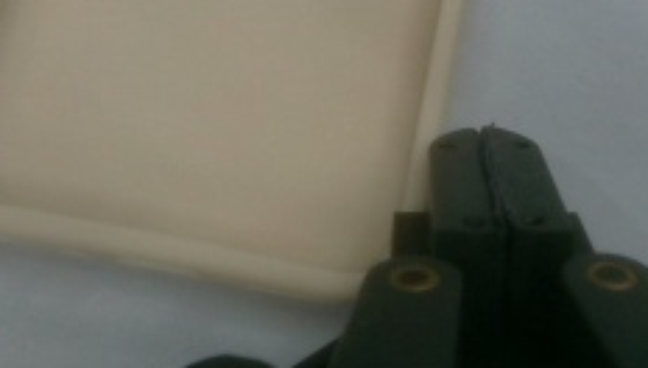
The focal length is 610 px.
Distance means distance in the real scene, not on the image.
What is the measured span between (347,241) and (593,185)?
0.055 metres

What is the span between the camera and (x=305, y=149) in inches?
3.78

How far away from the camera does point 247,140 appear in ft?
0.315

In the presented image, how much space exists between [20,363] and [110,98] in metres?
0.046

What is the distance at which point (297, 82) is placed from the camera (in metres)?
0.098

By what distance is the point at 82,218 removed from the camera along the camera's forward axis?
93 millimetres

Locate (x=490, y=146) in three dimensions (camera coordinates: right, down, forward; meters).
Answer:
(0.025, -0.006, 0.088)

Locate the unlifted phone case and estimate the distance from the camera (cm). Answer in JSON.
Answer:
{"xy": [210, 23], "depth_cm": 9.8}

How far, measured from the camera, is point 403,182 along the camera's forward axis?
9.7cm

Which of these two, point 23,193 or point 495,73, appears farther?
point 495,73

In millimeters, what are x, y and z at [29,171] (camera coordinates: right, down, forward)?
(-41, -2, 94)

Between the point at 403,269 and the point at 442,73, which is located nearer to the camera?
the point at 403,269

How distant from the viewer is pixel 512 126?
0.117 metres

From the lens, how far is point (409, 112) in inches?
3.84

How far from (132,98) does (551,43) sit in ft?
0.266

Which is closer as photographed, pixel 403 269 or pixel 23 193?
pixel 403 269

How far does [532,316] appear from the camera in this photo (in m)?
0.071

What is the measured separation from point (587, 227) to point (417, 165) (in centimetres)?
4.3
